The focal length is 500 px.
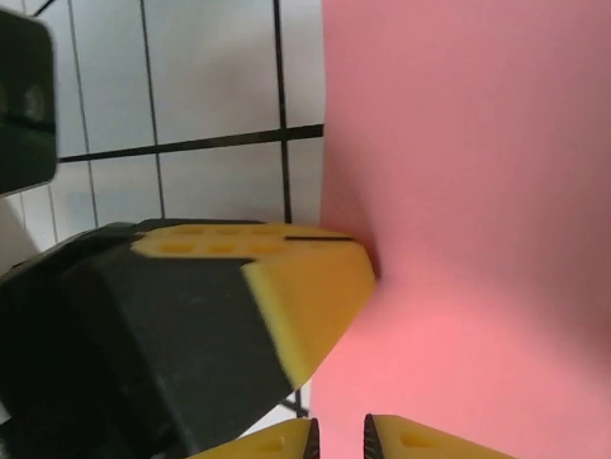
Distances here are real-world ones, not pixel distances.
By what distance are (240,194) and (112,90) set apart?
130 millimetres

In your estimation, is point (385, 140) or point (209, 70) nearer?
point (385, 140)

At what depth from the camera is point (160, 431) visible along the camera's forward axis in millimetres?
129

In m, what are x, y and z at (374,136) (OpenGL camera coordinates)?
(0.020, 0.026, -0.141)

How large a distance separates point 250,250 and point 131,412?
53mm

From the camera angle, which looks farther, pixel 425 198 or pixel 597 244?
pixel 425 198

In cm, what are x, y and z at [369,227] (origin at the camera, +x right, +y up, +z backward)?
(1.9, 0.0, -14.7)

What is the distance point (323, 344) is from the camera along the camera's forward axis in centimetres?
12.8

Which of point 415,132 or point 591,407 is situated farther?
point 415,132

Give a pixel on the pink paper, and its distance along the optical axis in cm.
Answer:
(522,202), 11.0 cm

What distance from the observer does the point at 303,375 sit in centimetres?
12.4

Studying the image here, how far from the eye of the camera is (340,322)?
5.22 inches

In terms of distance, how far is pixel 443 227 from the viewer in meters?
0.127

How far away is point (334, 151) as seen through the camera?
0.506ft

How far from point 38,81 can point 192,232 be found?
56mm

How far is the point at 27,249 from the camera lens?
153 millimetres

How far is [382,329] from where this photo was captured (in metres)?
0.147

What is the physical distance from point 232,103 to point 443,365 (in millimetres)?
122
